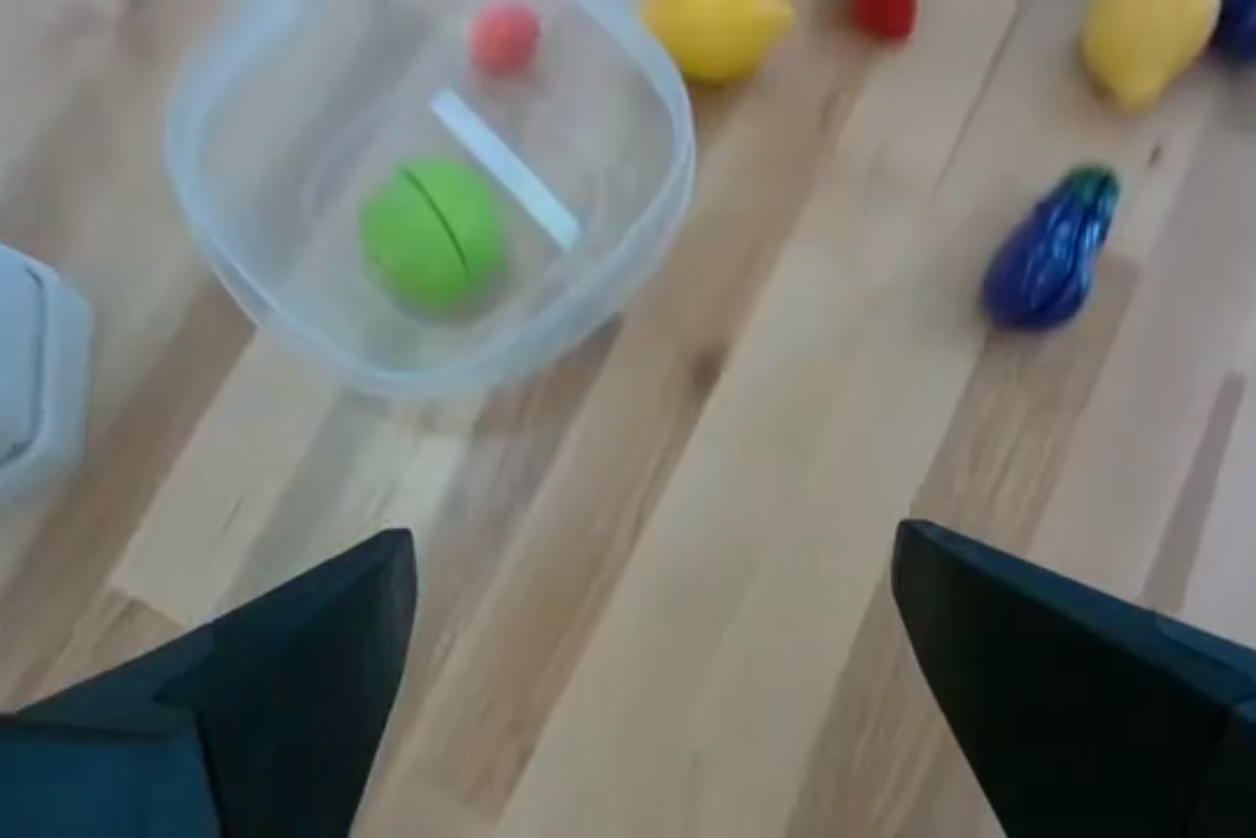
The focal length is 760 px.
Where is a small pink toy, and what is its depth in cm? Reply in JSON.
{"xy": [498, 61], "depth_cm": 30.6}
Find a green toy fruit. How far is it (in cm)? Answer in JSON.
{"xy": [426, 222], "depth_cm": 26.3}
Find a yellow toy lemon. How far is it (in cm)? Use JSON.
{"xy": [1145, 36], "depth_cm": 29.1}
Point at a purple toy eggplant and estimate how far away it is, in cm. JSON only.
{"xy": [1036, 282], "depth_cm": 27.4}
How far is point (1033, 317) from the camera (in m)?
0.279
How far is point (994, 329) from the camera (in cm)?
30.2
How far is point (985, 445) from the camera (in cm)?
29.3
